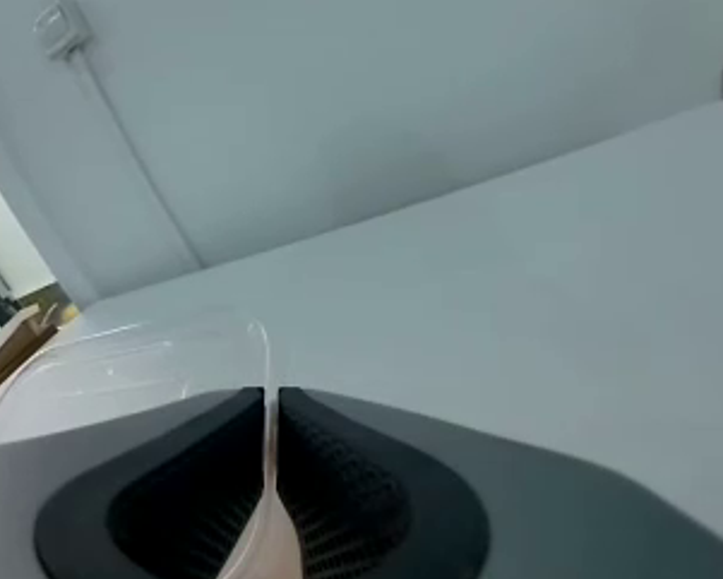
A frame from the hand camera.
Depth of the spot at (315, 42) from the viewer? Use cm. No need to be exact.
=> The camera is 44cm from the spot at (315, 42).
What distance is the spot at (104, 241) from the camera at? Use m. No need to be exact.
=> Close to 0.61m.
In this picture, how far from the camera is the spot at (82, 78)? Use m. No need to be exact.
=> 0.43m.
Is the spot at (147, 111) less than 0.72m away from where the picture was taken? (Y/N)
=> Y
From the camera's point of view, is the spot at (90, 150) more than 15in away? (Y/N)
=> Y
